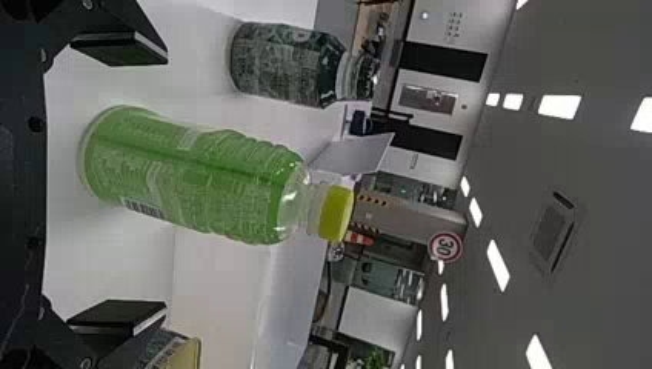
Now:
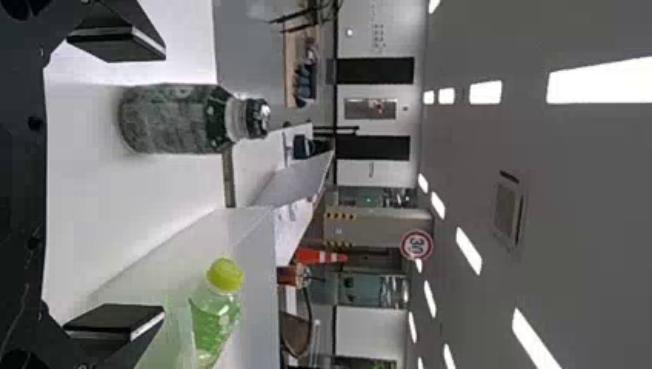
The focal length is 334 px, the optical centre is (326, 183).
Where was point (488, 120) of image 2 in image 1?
[554, 136]
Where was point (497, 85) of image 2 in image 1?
[574, 100]
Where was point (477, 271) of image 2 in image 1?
[501, 287]
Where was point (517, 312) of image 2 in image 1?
[535, 339]
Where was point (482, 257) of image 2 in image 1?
[510, 274]
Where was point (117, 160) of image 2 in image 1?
[219, 94]
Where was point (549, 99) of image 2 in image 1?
[634, 125]
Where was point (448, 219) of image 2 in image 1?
[483, 228]
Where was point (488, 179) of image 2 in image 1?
[538, 197]
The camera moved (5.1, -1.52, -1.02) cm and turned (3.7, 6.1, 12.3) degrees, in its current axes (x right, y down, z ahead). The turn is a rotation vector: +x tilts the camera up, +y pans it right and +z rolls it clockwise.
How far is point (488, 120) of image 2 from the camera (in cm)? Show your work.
Match in image 1: (554, 136)
Lens distortion: small
Corrected for the turn = (554, 136) rotated by (-3.7, -6.1, -12.3) degrees = (492, 120)
Shift in x = 492 − 488 = 4 px, too small to triangulate
Depth by eye ≈ 458.1 cm
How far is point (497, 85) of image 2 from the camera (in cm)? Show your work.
Match in image 1: (574, 100)
Lens distortion: small
Corrected for the turn = (574, 100) rotated by (-3.7, -6.1, -12.3) degrees = (501, 84)
Shift in x = 501 − 497 = 4 px, too small to triangulate
Depth by eye ≈ 427.3 cm
